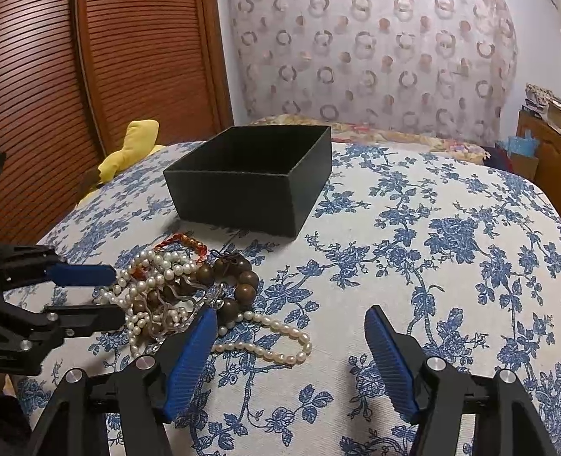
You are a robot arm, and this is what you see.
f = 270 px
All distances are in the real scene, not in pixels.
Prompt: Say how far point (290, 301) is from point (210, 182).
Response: roughly 0.116 m

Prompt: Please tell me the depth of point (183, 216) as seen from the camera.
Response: Roughly 0.254 m.

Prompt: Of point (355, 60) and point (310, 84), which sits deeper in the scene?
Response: That's point (310, 84).

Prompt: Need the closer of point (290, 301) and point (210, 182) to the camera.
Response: Point (290, 301) is nearer the lens.

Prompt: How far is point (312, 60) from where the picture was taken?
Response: Its depth is about 1.797 m.

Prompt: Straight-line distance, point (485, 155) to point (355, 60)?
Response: Roughly 1.228 m.

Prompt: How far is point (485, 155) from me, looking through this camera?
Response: The camera is 0.985 m from point (485, 155).

